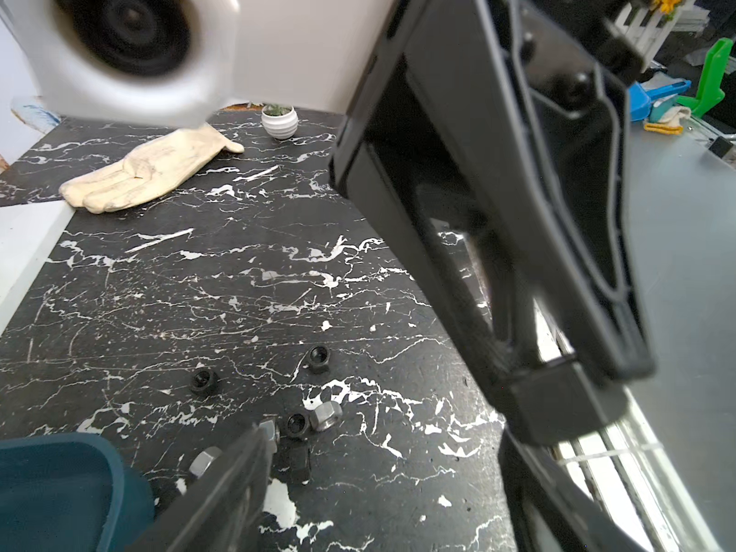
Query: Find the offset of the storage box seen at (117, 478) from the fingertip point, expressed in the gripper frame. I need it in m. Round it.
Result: It needs 0.16 m to the left, 0.10 m down and 0.05 m forward.
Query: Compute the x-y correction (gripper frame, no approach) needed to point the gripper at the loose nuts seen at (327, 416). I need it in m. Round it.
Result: The alignment correction needed for the loose nuts seen at (327, 416) in the end effector's frame is 0.05 m to the left and 0.13 m down.
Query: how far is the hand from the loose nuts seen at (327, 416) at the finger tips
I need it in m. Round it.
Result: I'd put it at 0.18 m.
